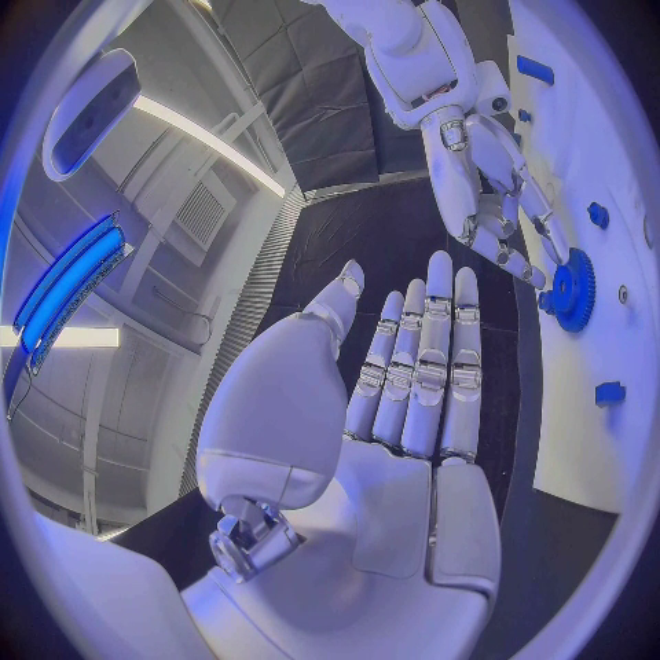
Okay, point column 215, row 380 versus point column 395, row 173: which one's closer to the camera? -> point column 395, row 173
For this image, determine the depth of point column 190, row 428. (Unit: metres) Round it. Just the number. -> 1.2
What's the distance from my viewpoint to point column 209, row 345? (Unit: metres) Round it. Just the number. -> 1.5
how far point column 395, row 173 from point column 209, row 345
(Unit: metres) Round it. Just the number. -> 1.9
